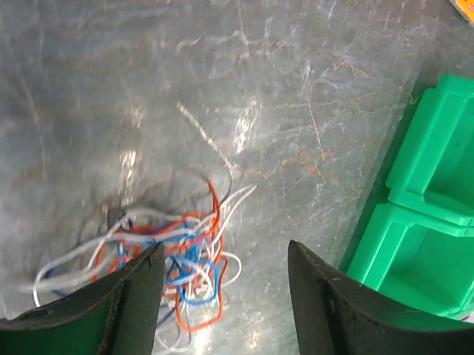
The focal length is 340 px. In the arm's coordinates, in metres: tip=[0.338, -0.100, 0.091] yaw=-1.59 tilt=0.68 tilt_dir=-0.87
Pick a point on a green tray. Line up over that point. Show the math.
Green tray: at (444, 173)
Where the gripper would land: (157, 189)
Error right in the picture ≈ 0.363 m
Error up in the picture ≈ -0.058 m, after correcting for the viewing angle (in raw pixels, the point is above the landing spot)
Picture right, in the arm's axes = (cos(yaw), sin(yaw)) = (cos(-1.59), sin(-1.59)) = (-0.019, -1.000)
Picture up, in the arm's axes = (-sin(yaw), cos(yaw)) = (1.000, -0.019)
Move = error right × picture right + error up × picture up = 0.363 × (-0.019, -1.000) + (-0.058) × (1.000, -0.019) = (-0.065, -0.362) m
Goal = tip + move = (0.338, -0.100) + (-0.065, -0.362) = (0.273, -0.462) m
Distance to move = √((-0.065)² + (-0.362)²) = 0.368 m
Lined up before the move (within 0.02 m)? 0.368 ≥ 0.02, so no
